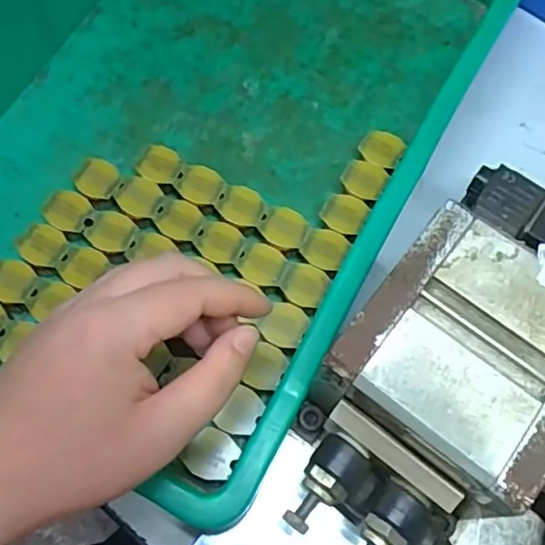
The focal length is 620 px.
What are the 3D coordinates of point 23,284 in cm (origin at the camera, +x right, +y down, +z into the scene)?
(-14.5, 0.7, 36.6)

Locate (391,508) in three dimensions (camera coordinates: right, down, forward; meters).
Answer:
(0.049, 0.097, 0.255)

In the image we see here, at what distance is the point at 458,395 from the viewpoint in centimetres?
23.4

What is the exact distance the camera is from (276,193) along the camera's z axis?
0.418 meters

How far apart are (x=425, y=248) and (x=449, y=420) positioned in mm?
70

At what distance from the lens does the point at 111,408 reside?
0.234m

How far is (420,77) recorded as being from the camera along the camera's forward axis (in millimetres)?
452

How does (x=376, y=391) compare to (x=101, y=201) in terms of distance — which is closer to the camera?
(x=376, y=391)

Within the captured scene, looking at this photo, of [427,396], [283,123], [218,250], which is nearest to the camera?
[427,396]

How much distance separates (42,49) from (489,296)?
13.95 inches

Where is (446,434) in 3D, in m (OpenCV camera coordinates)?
(0.065, 0.060, 0.230)

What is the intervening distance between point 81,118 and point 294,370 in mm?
259

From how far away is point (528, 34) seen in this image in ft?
1.568

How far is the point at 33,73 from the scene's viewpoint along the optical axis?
1.435 feet

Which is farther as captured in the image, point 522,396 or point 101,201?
point 101,201

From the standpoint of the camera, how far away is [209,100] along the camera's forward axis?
0.448m

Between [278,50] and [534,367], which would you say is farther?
[278,50]

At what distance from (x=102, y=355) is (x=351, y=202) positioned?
0.212 metres

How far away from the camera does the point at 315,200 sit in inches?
16.47

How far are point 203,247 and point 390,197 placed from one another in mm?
121

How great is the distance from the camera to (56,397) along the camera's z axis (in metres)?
0.226

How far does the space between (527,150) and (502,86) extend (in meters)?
0.056

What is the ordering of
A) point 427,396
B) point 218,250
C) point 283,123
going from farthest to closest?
point 283,123
point 218,250
point 427,396
